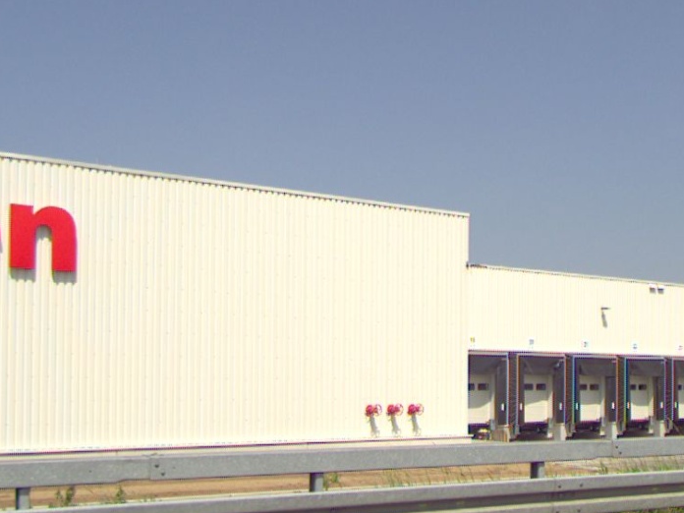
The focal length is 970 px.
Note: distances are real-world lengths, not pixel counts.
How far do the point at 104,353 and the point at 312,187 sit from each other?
824 centimetres

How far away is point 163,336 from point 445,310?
1029cm

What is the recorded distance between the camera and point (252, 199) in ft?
95.9

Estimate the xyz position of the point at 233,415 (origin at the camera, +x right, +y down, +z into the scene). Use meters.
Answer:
(-3.18, 4.49, 28.18)

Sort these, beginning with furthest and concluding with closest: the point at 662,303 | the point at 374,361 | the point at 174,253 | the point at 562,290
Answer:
the point at 662,303 → the point at 562,290 → the point at 374,361 → the point at 174,253

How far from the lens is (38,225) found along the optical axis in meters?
25.7

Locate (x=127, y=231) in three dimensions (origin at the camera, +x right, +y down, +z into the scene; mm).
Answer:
(-5892, -628, 27033)

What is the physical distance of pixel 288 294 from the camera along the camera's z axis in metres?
29.6

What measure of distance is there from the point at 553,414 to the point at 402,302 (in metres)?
21.5

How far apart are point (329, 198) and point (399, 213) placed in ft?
9.07

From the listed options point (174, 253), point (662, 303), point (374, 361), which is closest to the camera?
point (174, 253)

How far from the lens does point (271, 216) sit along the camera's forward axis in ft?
97.0

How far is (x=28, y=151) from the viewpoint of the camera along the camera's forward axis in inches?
1013

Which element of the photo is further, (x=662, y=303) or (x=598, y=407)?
(x=662, y=303)

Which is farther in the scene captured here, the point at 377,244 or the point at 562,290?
the point at 562,290

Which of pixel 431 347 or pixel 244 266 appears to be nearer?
pixel 244 266

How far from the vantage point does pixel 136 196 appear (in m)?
27.3

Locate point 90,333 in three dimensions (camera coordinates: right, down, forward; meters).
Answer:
(-6.75, 2.01, 26.18)

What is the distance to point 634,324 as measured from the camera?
5447 cm

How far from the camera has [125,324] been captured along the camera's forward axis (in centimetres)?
2672

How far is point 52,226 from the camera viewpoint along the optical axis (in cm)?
2575

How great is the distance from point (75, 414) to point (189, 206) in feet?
21.4

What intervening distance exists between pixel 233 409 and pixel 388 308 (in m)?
6.44
